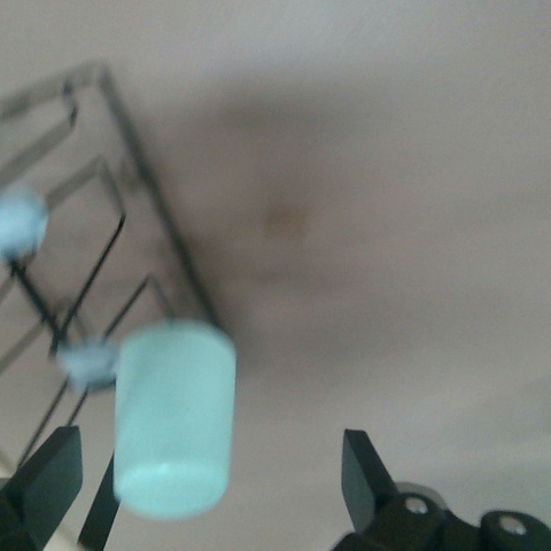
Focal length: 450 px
The light blue cup at (175, 408) is on the left or the right of the end effector? Answer in JSON.
Answer:
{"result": "left"}
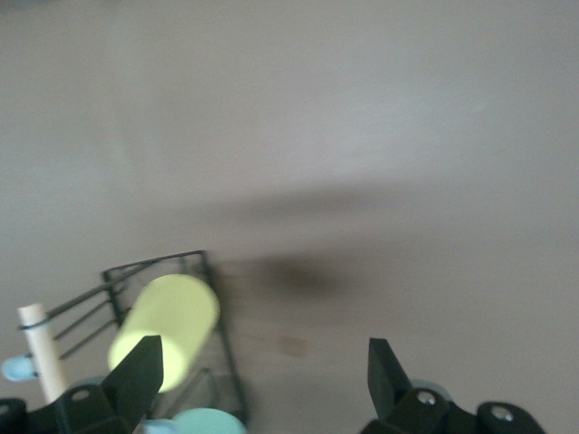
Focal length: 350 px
The light blue cup at (16, 368) is on the left or the right of the end effector? Answer in JSON.
Answer:
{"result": "left"}
